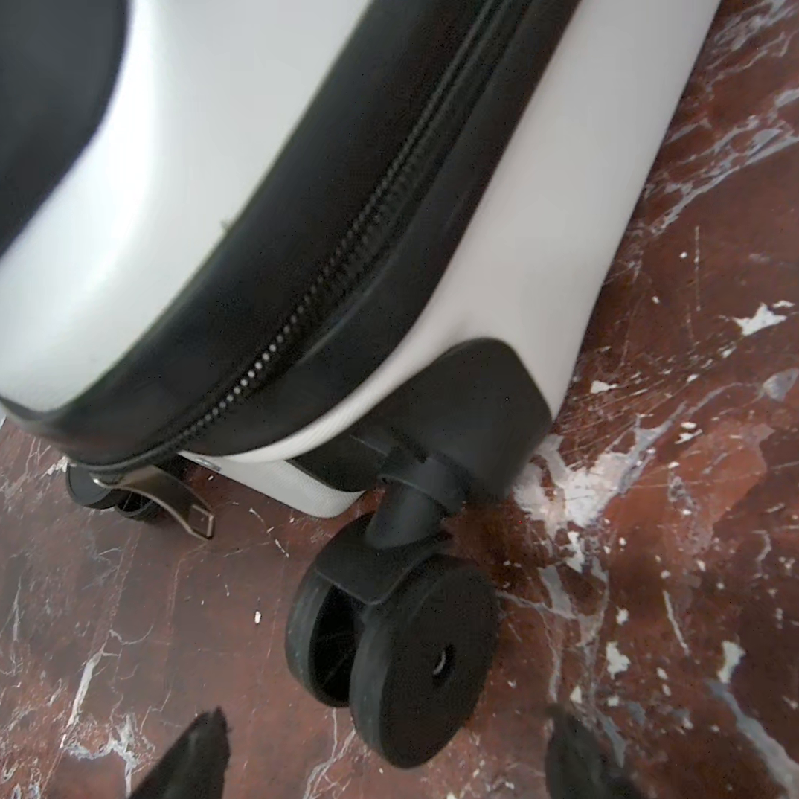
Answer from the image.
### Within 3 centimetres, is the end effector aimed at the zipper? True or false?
False

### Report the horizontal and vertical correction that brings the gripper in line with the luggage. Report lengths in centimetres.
1.8 centimetres left, 8.0 centimetres up

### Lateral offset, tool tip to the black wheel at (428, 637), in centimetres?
1.6 centimetres right

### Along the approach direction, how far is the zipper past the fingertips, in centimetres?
3.3 centimetres

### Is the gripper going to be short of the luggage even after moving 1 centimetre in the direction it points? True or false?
True

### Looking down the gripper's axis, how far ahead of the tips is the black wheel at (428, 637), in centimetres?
4.2 centimetres

